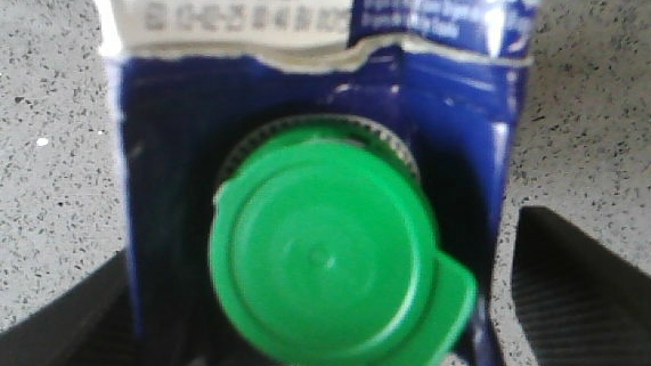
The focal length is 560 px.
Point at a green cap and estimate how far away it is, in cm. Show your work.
Position in the image: (336, 275)
Edges: (228, 320), (434, 214)
Size in pixels = sqrt((434 - 228)^2 + (320 - 214)^2) = 232 px
Real size ≈ 3.2 cm
Distance = focal length * real size / size in pixels = 560 * 3.2 / 232 = 7.7 cm
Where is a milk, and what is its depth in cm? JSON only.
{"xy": [314, 121], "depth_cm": 8.3}
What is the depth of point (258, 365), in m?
0.094
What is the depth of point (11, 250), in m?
0.276
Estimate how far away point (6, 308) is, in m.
0.275
